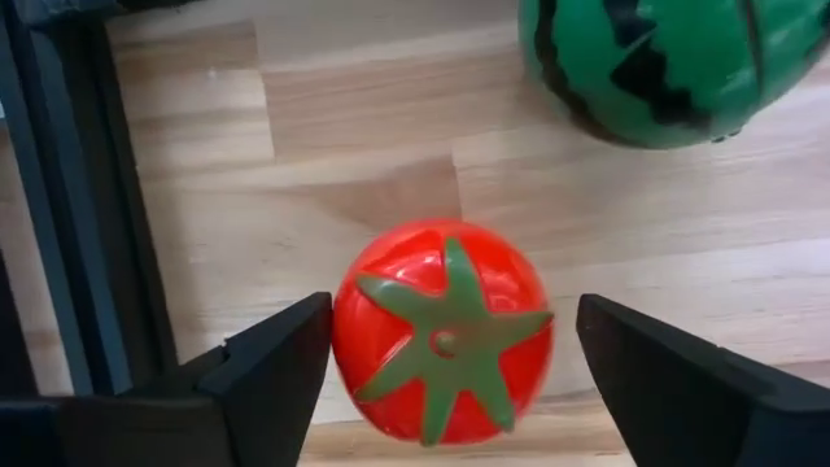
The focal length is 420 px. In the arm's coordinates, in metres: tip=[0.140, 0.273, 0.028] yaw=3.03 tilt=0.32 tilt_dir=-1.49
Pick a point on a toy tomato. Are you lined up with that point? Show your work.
Toy tomato: pixel (442, 330)
Going straight down, the gripper lands at: (457, 312)
Gap right in the picture ≈ -0.004 m
Gap up in the picture ≈ 0.000 m
Picture right, in the arm's axes = (cos(yaw), sin(yaw)) = (cos(3.03), sin(3.03)) = (-0.994, 0.111)
Picture up, in the arm's axes = (-sin(yaw), cos(yaw)) = (-0.111, -0.994)
Move = gap right * picture right + gap up * picture up = -0.004 * (-0.994, 0.111) + 0.000 * (-0.111, -0.994) = (0.004, 0.000) m
New position = tip + move = (0.140, 0.273) + (0.004, 0.000) = (0.144, 0.273) m
Distance to move = sqrt(0.004^2 + 0.000^2) = 0.004 m
Lined up (within 0.02 m)? 0.004 < 0.02, so yes
